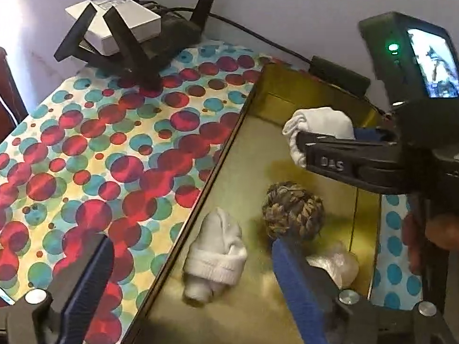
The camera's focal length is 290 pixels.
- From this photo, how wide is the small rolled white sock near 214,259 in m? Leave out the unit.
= 0.042
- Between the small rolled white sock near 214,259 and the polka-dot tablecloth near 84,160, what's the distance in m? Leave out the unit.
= 0.172
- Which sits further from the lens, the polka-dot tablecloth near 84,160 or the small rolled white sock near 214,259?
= polka-dot tablecloth
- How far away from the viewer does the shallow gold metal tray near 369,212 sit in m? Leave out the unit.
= 0.234
